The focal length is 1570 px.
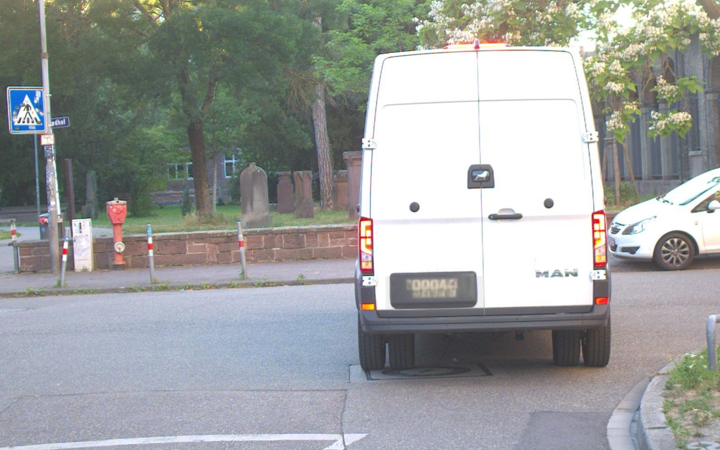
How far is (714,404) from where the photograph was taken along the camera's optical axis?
10.3 metres

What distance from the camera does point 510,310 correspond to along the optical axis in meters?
11.7

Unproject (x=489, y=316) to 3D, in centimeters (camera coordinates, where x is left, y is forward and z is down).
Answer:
(-97, 1173, 68)

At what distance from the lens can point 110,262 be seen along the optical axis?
28630 mm

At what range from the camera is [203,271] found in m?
28.0

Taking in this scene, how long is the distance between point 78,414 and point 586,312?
3796 mm

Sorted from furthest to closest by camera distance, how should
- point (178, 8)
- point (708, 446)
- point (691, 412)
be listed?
1. point (178, 8)
2. point (691, 412)
3. point (708, 446)

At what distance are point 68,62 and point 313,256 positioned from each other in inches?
720

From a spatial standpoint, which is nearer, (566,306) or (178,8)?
(566,306)

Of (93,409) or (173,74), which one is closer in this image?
(93,409)

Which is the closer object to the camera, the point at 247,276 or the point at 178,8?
the point at 247,276

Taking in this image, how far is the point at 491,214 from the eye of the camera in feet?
38.3

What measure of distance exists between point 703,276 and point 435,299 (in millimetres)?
12320

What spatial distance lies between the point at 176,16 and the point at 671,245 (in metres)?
31.4

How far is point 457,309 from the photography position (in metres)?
11.7

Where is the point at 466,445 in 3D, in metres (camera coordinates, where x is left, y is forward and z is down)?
(-0.66, 9.70, 1.35)

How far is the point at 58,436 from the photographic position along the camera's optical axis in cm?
1037

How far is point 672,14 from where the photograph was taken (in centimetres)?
2519

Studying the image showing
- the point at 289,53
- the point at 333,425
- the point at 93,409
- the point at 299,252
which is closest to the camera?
the point at 333,425

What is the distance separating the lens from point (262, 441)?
992 cm

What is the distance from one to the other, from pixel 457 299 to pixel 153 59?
33669 millimetres

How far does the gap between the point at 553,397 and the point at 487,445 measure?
202 centimetres

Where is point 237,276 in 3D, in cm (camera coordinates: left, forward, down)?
(208, 2674, 87)
